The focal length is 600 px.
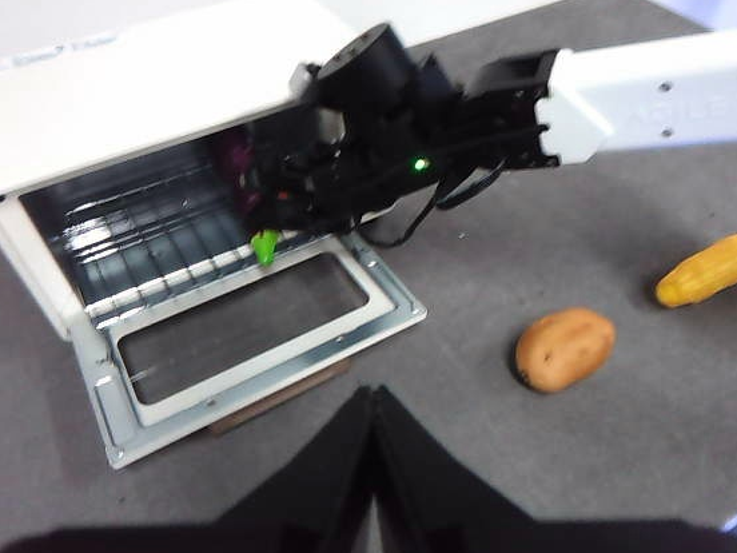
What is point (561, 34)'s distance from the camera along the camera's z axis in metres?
1.006

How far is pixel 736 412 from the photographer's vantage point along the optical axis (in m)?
0.528

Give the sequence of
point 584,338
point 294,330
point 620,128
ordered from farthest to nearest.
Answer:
point 294,330 → point 584,338 → point 620,128

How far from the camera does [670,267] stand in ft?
2.117

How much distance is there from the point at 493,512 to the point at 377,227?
2.058 feet

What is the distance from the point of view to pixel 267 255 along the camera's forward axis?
0.596 m

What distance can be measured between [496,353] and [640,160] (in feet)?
1.201

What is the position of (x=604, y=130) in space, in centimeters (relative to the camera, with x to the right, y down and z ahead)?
(15.3, -9.5, 39.6)

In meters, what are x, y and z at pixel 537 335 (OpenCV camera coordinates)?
(0.147, 0.052, 0.526)

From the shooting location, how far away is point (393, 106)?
44.1 cm

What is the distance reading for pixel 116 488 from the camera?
1.633 ft

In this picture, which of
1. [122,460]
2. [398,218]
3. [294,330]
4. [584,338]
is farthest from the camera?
[398,218]

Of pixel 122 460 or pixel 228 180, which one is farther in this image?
pixel 228 180

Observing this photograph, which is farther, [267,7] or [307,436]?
[267,7]

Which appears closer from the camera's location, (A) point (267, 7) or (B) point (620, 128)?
(B) point (620, 128)

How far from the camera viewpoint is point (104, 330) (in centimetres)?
55.9

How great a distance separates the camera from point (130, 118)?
0.493 m

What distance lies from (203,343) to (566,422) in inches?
13.62

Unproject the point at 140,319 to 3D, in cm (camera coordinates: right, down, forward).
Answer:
(-21.2, 4.1, 56.8)

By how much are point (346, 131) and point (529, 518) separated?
432mm

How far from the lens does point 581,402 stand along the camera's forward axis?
0.538m

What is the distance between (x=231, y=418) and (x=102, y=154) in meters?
0.243

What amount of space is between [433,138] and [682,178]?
17.50 inches
